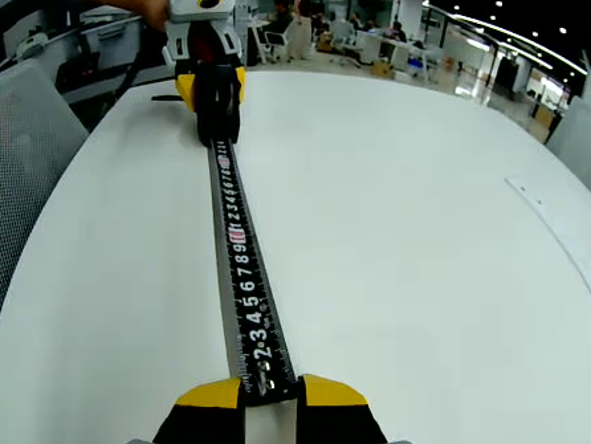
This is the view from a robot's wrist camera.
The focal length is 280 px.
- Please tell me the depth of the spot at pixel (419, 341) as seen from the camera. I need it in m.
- 0.148 meters
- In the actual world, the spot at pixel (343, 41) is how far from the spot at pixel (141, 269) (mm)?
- 5298 millimeters
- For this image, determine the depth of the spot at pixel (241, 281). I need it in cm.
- 15.6 centimeters
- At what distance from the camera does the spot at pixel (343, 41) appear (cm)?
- 422.1 centimeters
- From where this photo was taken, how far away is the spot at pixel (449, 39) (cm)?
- 409.2 centimeters
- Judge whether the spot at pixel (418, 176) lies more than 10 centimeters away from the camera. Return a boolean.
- true
